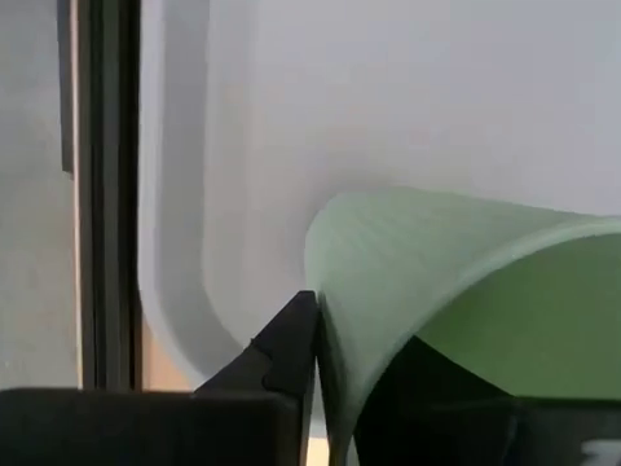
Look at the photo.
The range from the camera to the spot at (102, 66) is 19 centimeters.
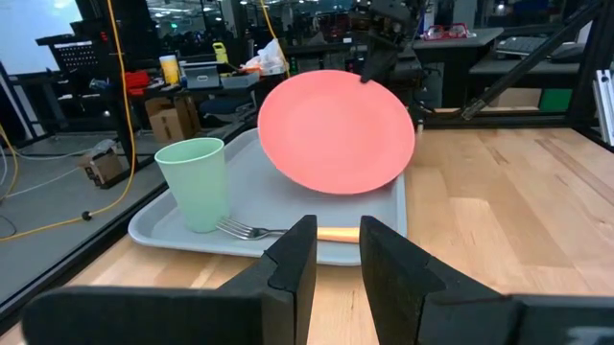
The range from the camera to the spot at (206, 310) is 4 centimeters.
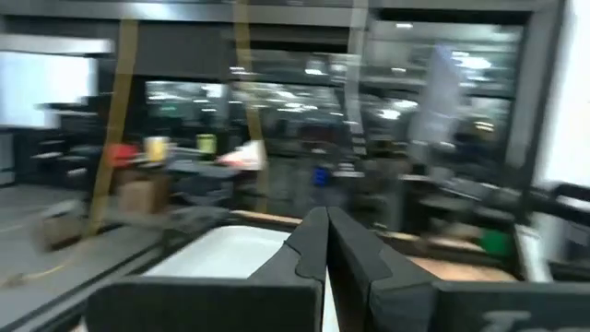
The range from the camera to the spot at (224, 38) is 299 centimeters.
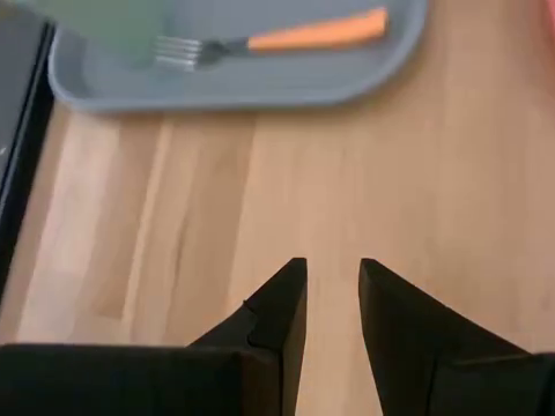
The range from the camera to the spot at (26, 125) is 44 centimeters.
